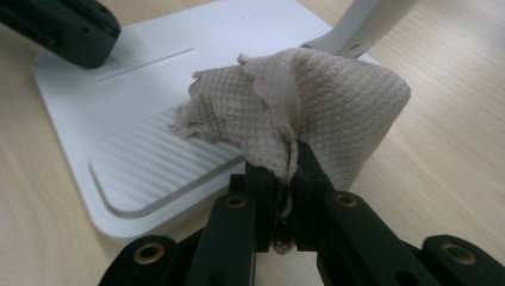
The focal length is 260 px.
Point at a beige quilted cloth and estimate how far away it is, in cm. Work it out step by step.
Pixel: (309, 95)
Edges: (211, 70), (378, 143)
Apparent size = sqrt((378 - 211)^2 + (143 - 70)^2) = 182 px
True size ≈ 6.2 cm
Depth = focal length * true size / apparent size = 260 * 6.2 / 182 = 8.9 cm
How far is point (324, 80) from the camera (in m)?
0.08
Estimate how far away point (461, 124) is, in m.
0.17
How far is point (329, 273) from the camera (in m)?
0.07
